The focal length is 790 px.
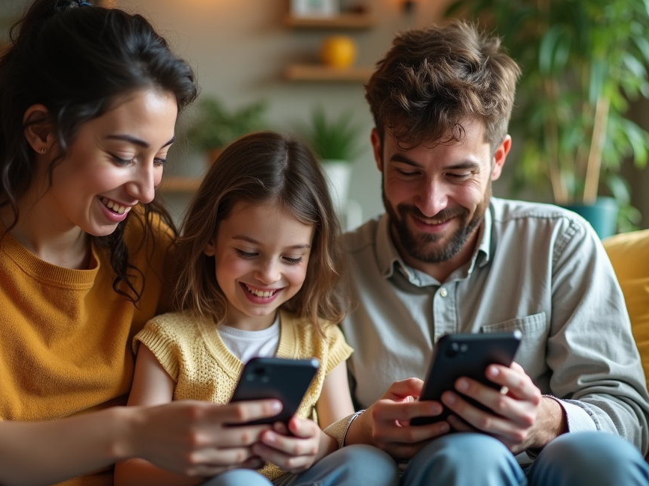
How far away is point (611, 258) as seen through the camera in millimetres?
1822

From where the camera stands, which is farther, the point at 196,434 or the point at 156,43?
the point at 156,43

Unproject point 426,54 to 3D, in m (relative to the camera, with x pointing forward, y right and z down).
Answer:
(1.63, 0.21, -0.39)

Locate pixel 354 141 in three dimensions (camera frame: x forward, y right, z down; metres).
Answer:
(4.39, 0.17, -0.56)

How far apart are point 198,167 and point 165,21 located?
801mm

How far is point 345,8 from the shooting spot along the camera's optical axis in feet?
14.2

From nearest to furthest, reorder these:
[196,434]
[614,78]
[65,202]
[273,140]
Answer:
[196,434] < [65,202] < [273,140] < [614,78]

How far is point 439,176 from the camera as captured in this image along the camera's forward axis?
5.16 ft

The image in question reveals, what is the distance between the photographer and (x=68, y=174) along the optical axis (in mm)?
1310

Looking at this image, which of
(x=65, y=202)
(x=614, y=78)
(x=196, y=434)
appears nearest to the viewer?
(x=196, y=434)

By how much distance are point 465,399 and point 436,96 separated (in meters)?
0.62

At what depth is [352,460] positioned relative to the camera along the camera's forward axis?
1.25 metres

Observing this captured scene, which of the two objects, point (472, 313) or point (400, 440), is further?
point (472, 313)

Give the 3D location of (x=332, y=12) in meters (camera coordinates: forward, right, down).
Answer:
(4.28, 0.04, -1.24)

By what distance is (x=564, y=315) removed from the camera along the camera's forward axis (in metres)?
1.61

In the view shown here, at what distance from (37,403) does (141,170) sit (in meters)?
0.45

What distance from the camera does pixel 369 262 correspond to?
5.77 ft

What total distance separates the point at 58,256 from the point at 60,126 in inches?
10.9

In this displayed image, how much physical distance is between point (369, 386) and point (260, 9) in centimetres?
312

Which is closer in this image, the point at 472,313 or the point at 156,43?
the point at 156,43

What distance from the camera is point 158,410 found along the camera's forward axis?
1163 millimetres

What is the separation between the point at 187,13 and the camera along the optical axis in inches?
168

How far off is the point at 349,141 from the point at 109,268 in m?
2.78
